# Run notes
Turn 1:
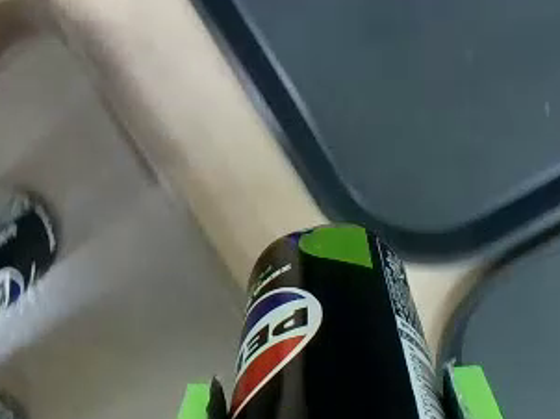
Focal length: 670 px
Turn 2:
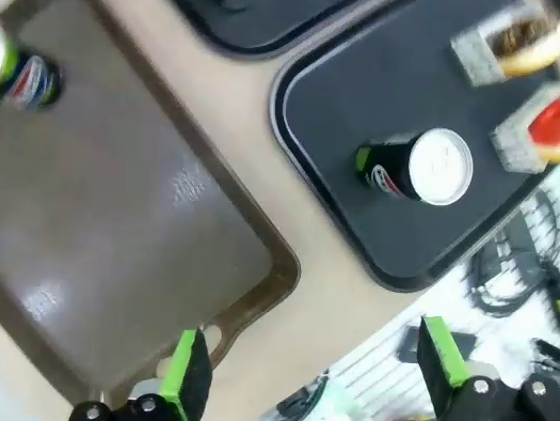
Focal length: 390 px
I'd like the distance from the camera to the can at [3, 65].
~0.196 m
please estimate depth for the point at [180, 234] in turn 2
~0.345 m
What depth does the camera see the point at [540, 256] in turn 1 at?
~0.296 m
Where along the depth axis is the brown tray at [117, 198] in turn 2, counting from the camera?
~0.331 m
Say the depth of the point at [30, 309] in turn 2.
~0.329 m
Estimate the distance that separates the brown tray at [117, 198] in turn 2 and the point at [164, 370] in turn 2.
~0.175 m
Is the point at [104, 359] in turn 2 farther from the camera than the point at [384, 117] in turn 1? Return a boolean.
true
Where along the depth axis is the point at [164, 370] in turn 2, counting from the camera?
~0.356 m
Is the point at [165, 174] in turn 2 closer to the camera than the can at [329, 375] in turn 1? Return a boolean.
false
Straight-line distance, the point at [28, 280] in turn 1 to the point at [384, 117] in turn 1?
~0.176 m
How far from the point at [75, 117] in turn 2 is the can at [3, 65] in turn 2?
~0.119 m
